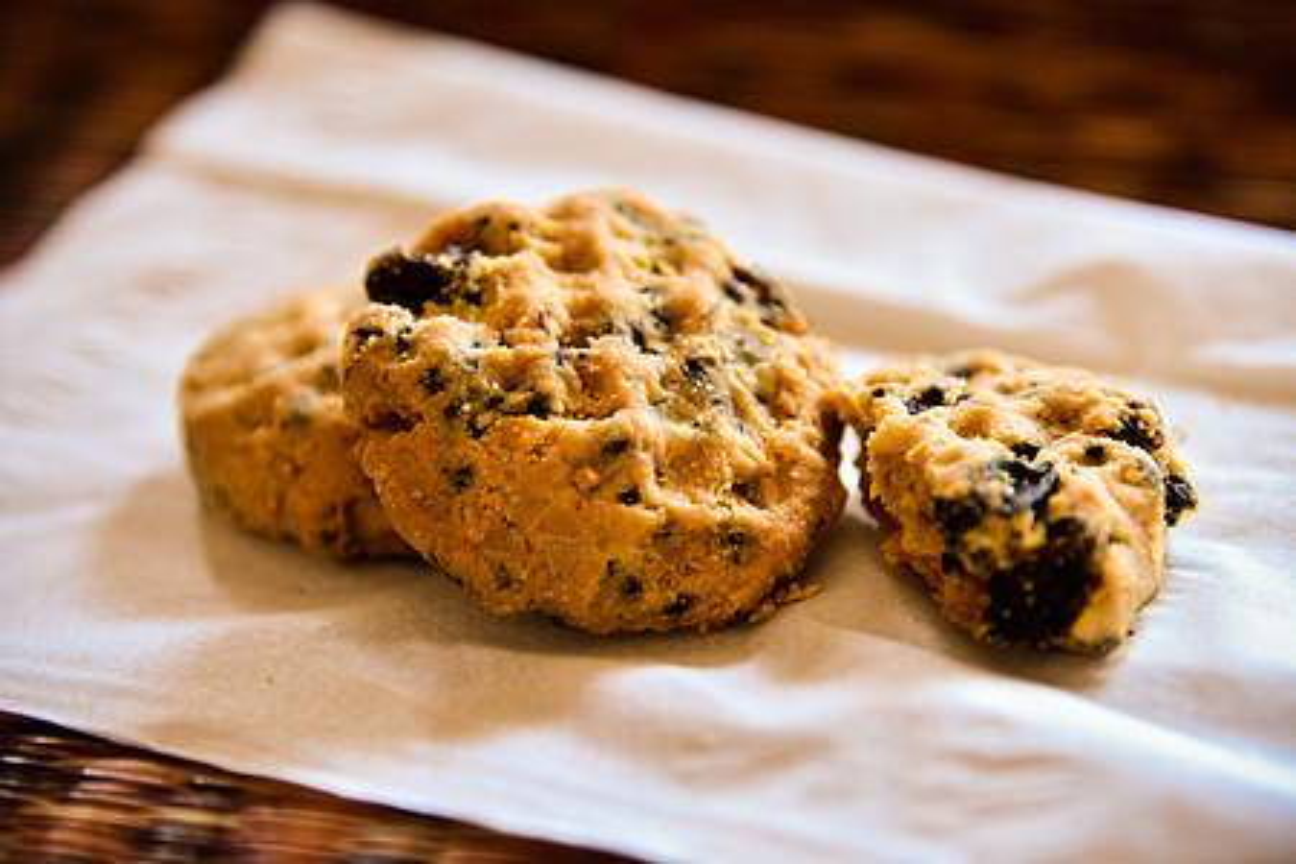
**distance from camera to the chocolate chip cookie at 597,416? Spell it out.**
Ten inches

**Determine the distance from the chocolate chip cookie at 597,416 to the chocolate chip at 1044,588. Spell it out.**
Two inches

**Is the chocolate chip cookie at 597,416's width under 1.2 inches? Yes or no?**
No

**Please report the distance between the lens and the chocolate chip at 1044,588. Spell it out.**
Nine inches

